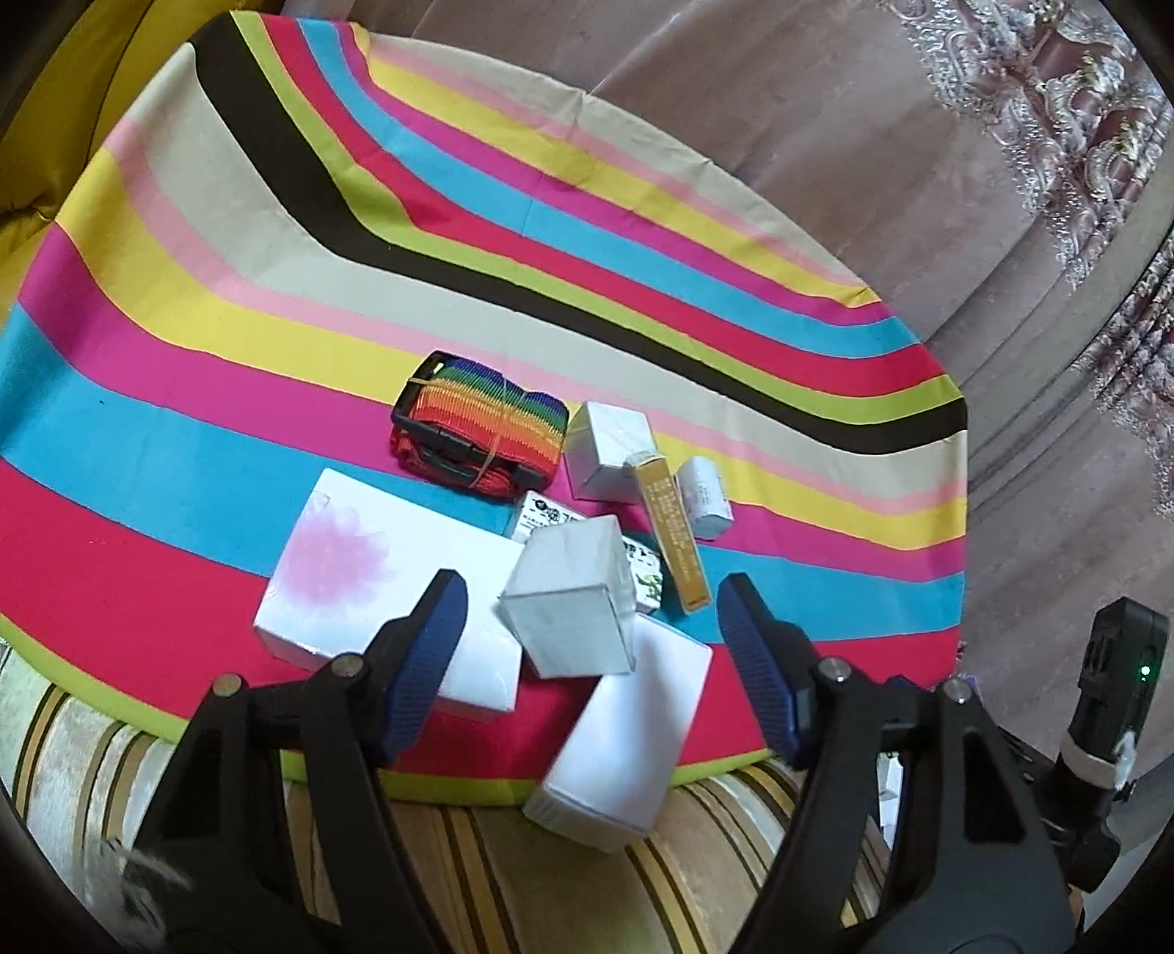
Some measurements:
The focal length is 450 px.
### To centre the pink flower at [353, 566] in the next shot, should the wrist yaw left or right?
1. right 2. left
2

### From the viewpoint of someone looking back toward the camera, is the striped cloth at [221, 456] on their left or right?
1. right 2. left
1

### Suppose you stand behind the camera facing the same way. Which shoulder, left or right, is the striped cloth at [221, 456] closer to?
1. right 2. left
2

